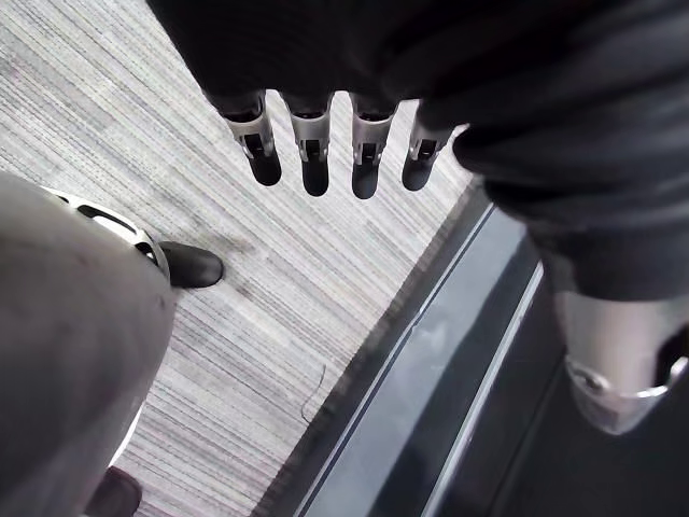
depth from camera for point (415,413)
A rough figure will do.
Around 537 millimeters.
How far back from the lens is point (578,221)? A rough figure will do.
Around 68 millimeters.
Tell me which of point (378,213) and point (368,366) sits nearer to the lens.
Point (368,366).
How far are point (378,213) and point (368,366) from each other? A rough figure will do.
Around 307 millimeters.
Tell me if point (395,460) is nearer to the camera than 300 millimeters.
Nope.
Taking depth into account, what's the distance between point (415,413) and point (28,390)? A rough figure will do.
Around 502 millimeters.
